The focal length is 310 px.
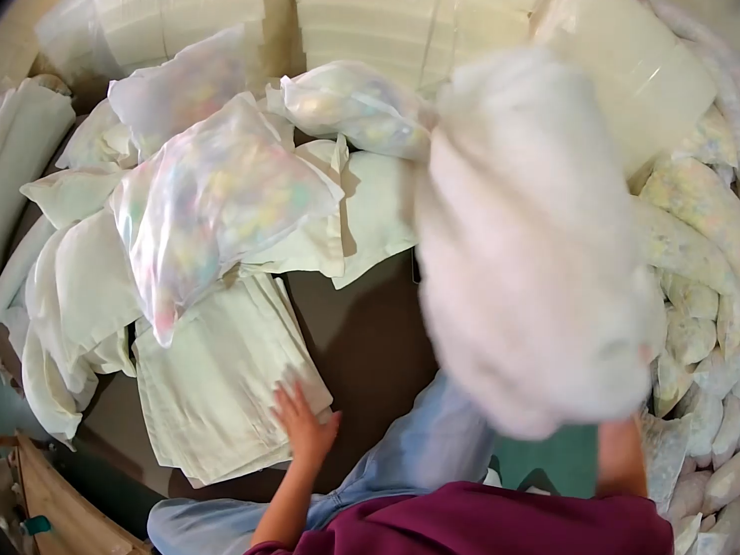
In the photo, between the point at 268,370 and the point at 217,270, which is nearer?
the point at 217,270

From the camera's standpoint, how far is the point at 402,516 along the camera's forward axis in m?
0.287

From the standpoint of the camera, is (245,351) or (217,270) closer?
(217,270)

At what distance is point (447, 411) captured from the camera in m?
0.492

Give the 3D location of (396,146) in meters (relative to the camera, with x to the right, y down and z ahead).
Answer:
(0.052, -0.269, 0.586)

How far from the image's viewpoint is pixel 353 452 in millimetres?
555

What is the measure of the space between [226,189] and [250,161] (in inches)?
2.28

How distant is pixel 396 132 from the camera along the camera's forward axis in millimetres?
540

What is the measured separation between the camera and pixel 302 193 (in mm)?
463

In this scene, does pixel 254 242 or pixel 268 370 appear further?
pixel 268 370

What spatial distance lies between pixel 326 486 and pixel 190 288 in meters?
0.469

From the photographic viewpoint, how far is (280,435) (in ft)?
1.777

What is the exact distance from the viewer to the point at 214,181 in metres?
0.403

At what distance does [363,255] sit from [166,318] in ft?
1.282

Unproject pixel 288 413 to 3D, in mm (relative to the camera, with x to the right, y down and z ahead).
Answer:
(-148, 241, 491)

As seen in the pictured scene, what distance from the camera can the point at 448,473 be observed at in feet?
1.452

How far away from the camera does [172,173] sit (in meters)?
0.407

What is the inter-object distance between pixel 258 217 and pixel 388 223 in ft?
0.928

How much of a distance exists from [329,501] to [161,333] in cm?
43.3

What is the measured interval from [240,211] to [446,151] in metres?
0.342

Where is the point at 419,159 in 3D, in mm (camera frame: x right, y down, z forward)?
(100, -244, 592)
